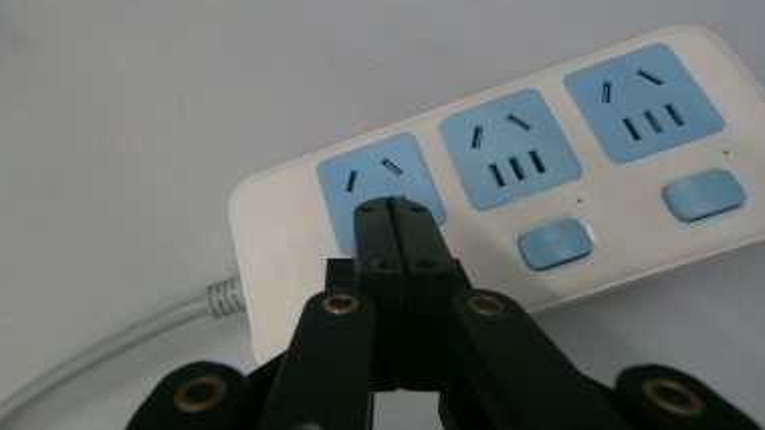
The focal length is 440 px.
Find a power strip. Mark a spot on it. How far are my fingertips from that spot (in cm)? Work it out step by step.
Where the fingertips would meet: at (377, 225), depth ≈ 11.2 cm
Power strip: at (584, 174), depth ≈ 12.7 cm
Forward = object depth - fingertip depth = 12.7 - 11.2 = 1.5 cm
Right of the fingertips ≈ 6.2 cm
Down from the fingertips ≈ -1.4 cm
Straight-line distance = sqrt(forward^2 + right^2 + down^2) = sqrt(1.5^2 + 6.2^2 + (-1.4)^2) = 6.5 cm
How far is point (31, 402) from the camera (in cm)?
17.0
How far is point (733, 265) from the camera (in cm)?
13.6
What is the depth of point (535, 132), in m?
0.14
